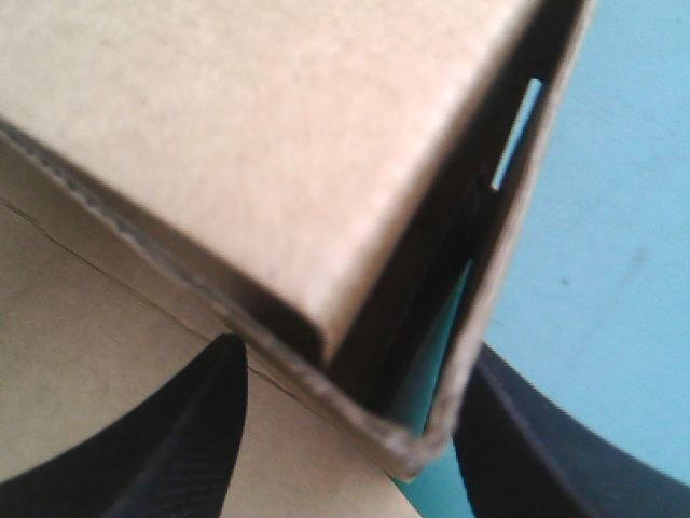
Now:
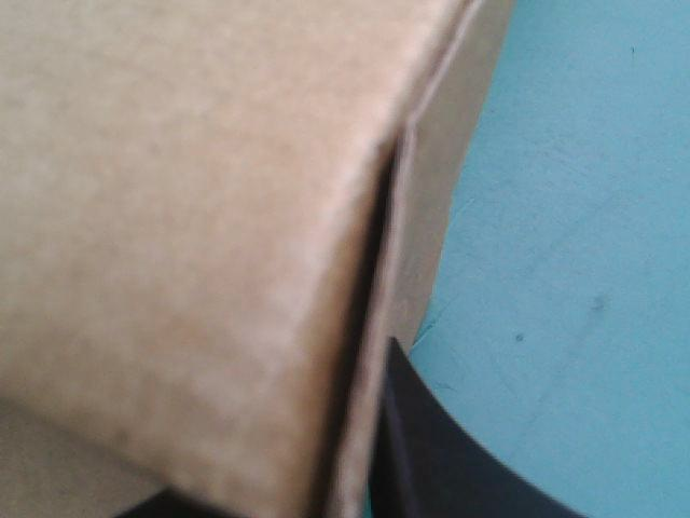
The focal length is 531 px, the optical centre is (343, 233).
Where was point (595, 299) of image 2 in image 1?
[635, 249]
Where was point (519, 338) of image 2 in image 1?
[563, 281]
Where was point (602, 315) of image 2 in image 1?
[640, 264]
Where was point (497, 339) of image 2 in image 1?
[544, 282]
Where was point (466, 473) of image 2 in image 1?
on the gripper
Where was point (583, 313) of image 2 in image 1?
[623, 261]
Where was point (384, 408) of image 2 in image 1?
on the gripper
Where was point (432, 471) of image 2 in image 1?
on the gripper
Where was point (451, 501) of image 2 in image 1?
on the gripper
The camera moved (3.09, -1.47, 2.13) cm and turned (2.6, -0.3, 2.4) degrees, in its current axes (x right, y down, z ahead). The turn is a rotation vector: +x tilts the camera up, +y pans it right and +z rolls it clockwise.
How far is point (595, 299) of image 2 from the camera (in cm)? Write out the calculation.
Match in image 1: (635, 249)
Lens distortion: small
Without the rotation = (635, 249) rotated by (-2.6, 0.3, -2.4) degrees = (640, 261)
Disparity in x = 640 - 595 = 45 px
Pixels from centre = 640 - 343 = 297 px
Depth = (focal length * move right - pixels from centre * move ahead) / disparity = (531 * 3.09 - 297 * 2.13) / 45 = (1640.79 - 632.61) / 45 = 1008.18 / 45 = 22.4 cm
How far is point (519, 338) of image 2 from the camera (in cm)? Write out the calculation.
Match in image 1: (563, 281)
Lens distortion: small
Without the rotation = (563, 281) rotated by (-2.6, 0.3, -2.4) degrees = (570, 296)
Disparity in x = 570 - 519 = 51 px
Pixels from centre = 570 - 343 = 227 px
Depth = (focal length * move right - pixels from centre * move ahead) / disparity = (531 * 3.09 - 227 * 2.13) / 51 = (1640.79 - 483.51) / 51 = 1157.28 / 51 = 22.7 cm
